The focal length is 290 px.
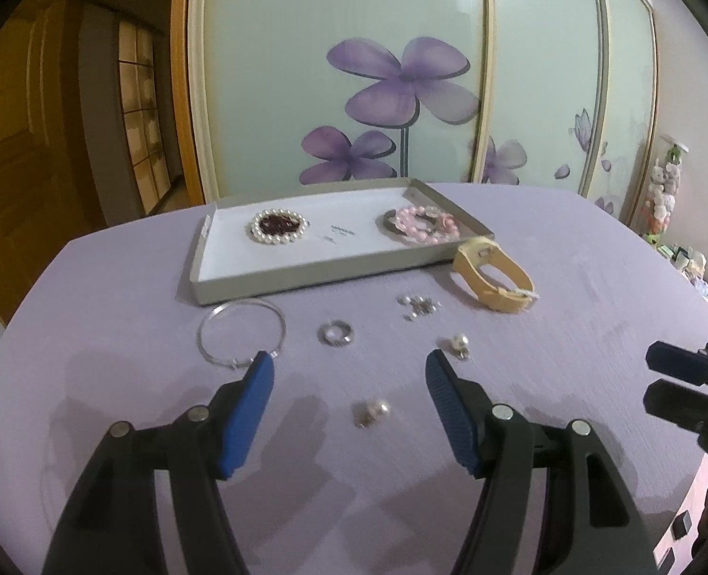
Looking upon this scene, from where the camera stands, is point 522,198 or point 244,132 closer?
point 522,198

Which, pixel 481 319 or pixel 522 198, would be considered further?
pixel 522 198

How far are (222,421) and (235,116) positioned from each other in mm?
745

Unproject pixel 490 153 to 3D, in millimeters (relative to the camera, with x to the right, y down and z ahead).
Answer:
(485, -472, 864)

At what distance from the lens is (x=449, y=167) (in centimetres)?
83.5

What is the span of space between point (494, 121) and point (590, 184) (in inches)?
29.93

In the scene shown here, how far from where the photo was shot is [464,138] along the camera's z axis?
782 millimetres

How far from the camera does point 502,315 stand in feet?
0.74

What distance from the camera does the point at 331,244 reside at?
30.4cm

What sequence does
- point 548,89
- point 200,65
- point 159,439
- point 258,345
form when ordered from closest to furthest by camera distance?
point 159,439 → point 258,345 → point 200,65 → point 548,89

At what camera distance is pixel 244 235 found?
1.049 feet

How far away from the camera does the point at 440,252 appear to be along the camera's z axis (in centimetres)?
26.5

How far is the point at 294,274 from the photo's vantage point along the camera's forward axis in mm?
233

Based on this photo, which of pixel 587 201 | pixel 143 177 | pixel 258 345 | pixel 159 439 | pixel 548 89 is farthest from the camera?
pixel 143 177

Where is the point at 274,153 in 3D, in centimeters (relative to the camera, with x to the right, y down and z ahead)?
(-20.7, -35.1, 68.4)

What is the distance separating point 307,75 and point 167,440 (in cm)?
77.0

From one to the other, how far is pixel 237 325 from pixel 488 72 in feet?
3.13

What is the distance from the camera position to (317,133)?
0.68 metres

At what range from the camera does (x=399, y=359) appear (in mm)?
191

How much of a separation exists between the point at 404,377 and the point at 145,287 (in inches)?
10.37

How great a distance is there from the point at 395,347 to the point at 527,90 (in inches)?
42.61

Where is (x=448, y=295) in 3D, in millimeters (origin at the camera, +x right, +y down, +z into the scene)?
(83, 7, 245)
